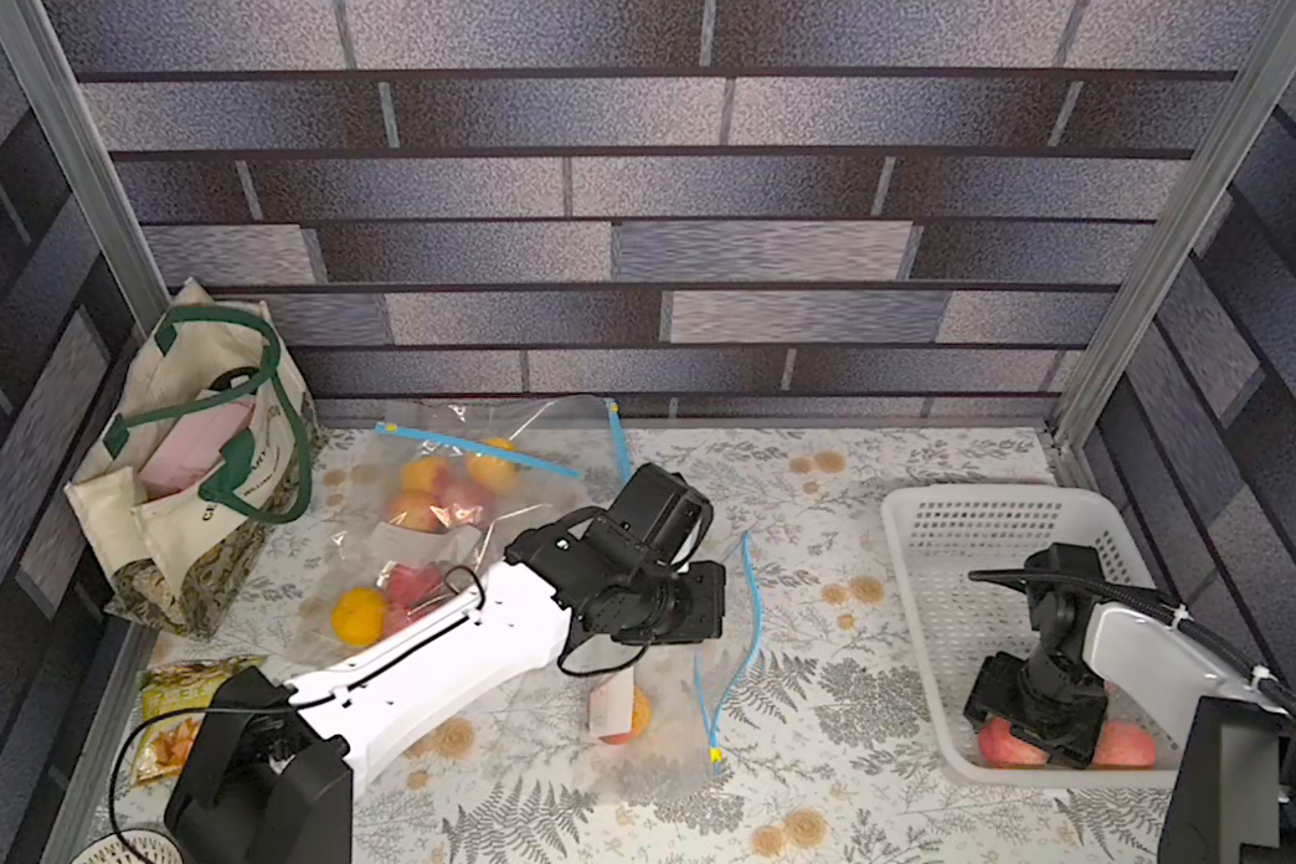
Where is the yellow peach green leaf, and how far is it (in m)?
(490, 468), 1.101 m
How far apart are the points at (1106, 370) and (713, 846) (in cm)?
80.7
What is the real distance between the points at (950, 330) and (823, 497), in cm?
27.4
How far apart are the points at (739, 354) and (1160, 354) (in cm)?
50.4
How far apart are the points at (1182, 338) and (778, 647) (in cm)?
59.2
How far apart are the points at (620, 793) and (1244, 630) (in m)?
0.67
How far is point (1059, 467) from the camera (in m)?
1.23
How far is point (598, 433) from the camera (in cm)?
122.4
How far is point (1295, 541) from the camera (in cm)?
86.9
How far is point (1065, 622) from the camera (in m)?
0.70
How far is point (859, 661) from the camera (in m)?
1.01
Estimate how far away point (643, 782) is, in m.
0.92
